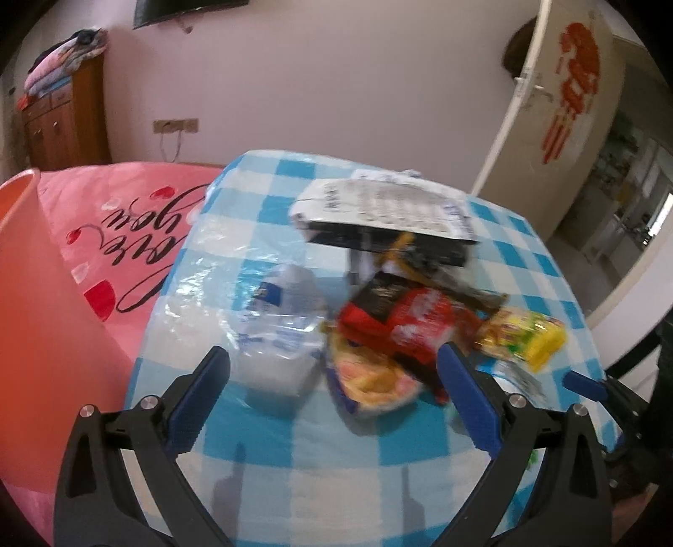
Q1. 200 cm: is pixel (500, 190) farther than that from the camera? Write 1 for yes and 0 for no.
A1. 0

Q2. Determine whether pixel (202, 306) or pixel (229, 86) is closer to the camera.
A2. pixel (202, 306)

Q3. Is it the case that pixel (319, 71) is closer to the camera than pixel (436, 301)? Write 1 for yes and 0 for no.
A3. 0

